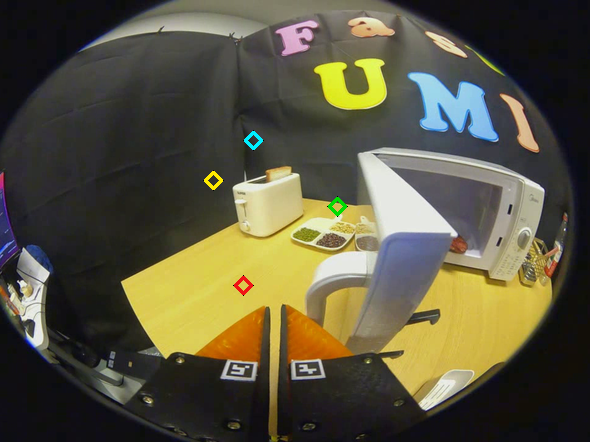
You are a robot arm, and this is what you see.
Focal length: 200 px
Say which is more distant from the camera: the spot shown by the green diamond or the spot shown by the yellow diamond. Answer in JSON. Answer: {"result": "spot shown by the yellow diamond"}
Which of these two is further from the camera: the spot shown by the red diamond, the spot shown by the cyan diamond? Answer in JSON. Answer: {"result": "spot shown by the cyan diamond"}
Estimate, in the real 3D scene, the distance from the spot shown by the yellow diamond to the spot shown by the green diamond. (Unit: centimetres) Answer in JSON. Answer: {"result_cm": 56.4}
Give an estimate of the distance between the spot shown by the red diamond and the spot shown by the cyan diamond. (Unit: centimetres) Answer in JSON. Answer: {"result_cm": 82.8}
